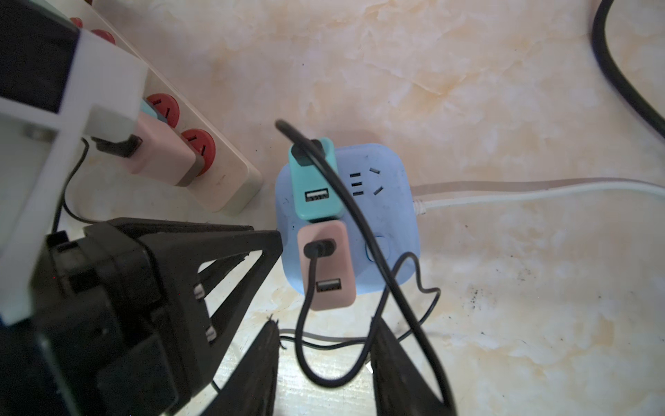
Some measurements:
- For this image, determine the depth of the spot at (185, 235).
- 0.10 m or so.
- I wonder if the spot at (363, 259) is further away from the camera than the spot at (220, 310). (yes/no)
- Yes.
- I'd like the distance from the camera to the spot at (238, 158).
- About 0.18 m.
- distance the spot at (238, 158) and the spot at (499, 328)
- About 0.23 m.
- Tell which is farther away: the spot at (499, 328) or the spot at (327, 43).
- The spot at (327, 43) sits farther back.
